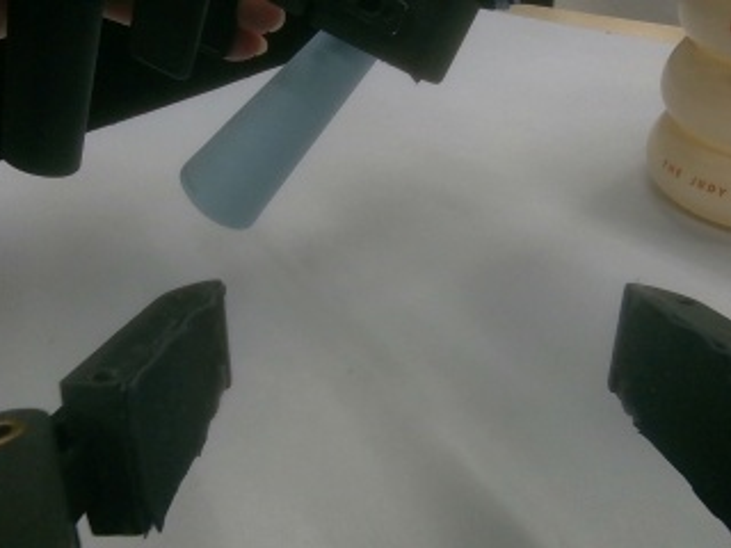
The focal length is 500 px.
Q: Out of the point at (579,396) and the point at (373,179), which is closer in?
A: point at (579,396)
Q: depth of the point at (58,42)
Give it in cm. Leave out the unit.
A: 14.9
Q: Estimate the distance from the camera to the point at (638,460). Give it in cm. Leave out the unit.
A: 14.6
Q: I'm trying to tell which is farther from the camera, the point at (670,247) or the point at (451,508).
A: point at (670,247)
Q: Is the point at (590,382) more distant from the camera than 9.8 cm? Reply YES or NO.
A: YES
